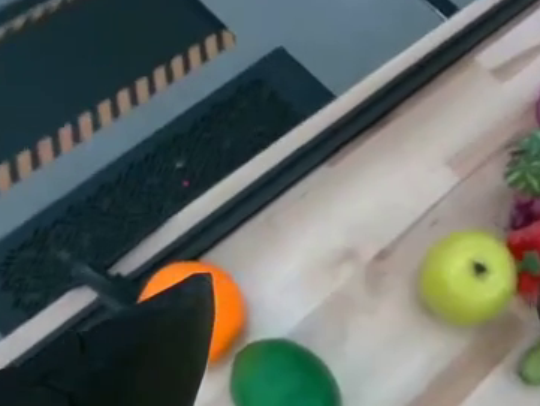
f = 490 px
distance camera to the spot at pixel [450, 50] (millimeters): 475
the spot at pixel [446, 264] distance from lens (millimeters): 341
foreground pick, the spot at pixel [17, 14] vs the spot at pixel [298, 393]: spot at pixel [298, 393]
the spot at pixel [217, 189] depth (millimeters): 431
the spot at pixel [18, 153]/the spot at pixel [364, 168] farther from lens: spot at pixel [18, 153]
